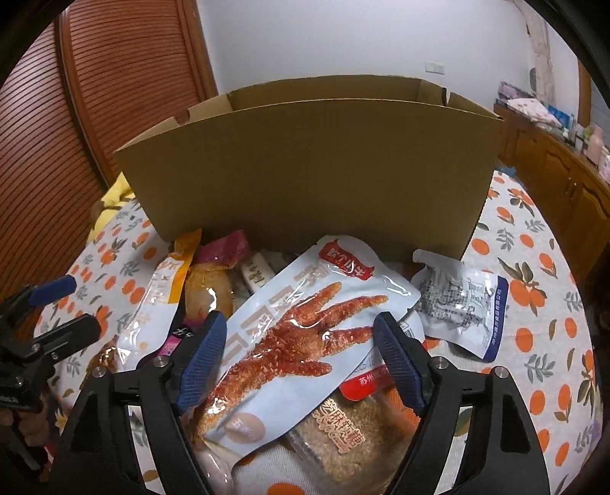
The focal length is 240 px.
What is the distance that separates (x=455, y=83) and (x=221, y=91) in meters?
2.072

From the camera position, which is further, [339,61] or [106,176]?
[339,61]

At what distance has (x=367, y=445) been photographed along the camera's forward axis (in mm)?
77

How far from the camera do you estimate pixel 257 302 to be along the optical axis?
12.6 centimetres

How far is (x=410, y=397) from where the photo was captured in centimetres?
6.4

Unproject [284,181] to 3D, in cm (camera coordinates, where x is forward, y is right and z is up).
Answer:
(14.5, -0.9, 4.5)

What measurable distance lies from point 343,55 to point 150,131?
189.6 cm

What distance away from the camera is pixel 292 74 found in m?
1.546

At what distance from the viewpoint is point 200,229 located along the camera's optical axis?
0.196m

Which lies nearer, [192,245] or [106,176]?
[192,245]

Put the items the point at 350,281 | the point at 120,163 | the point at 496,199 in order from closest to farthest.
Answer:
the point at 350,281 < the point at 120,163 < the point at 496,199

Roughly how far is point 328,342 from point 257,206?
10.9cm

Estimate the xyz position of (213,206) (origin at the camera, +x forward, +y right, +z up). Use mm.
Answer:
(177, -69, 37)

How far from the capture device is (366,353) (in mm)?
96

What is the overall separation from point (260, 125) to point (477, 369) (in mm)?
199

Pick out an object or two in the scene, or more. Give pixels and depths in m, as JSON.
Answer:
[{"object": "cardboard box", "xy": [305, 168], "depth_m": 0.134}, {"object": "sesame-candy pack", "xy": [343, 430], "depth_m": 0.085}, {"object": "chicken-foot packet", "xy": [305, 324], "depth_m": 0.108}]

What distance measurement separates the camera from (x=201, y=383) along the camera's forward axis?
0.253 ft

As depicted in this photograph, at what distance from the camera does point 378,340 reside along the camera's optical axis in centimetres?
9.9
